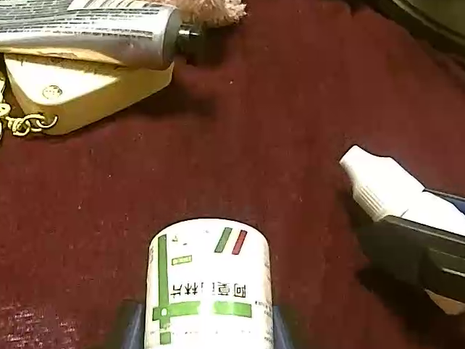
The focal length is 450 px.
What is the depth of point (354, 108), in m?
0.189
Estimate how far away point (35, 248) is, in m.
0.136
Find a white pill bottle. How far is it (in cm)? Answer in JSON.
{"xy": [207, 316], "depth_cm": 10.0}
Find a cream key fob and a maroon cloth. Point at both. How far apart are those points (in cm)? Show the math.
Cream key fob: pixel (79, 93), depth ≈ 14.8 cm
Maroon cloth: pixel (79, 199), depth ≈ 14.7 cm
Difference across the image ≈ 3.7 cm
Depth difference = 14.8 - 14.7 = 0.1 cm
Distance = sqrt(difference across the image^2 + depth difference^2) = sqrt(3.7^2 + 0.1^2) = 3.7 cm
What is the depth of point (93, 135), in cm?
16.1
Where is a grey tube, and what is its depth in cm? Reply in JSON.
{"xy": [72, 22], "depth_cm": 14.4}
